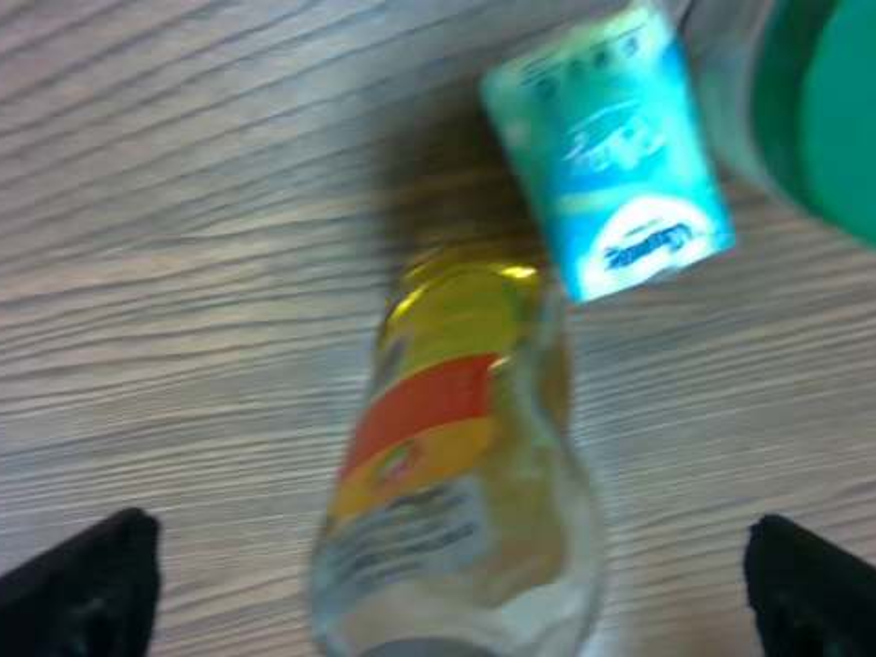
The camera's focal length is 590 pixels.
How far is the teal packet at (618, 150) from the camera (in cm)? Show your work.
Physical size ≈ 5.0 cm
Opposite edges: (525, 191), (696, 117)
Size in pixels = √((696 - 525)² + (191 - 117)²) = 186 px
Depth = focal length · physical size / size in pixels = 590 · 5.0 / 186 = 15.9 cm
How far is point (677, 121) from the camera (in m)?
0.159
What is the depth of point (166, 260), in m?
0.209
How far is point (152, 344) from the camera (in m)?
0.226
